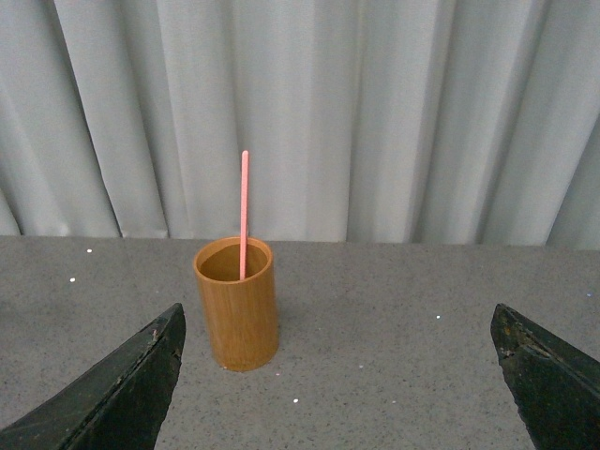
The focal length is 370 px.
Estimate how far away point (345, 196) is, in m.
0.626
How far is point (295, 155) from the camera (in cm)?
57.9
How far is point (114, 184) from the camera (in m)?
0.593
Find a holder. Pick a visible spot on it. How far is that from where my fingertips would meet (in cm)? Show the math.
Where the fingertips would meet: at (329, 313), depth ~ 10.0 cm
Holder: at (236, 304), depth ~ 36.4 cm
Ahead = object depth - fingertip depth = 36.4 - 10.0 = 26.4 cm
Right of the fingertips ~ -7.0 cm
Down from the fingertips ~ 5.0 cm
Total distance = sqrt(ahead**2 + right**2 + down**2) = sqrt(26.4**2 + (-7.0)**2 + 5.0**2) = 27.8 cm
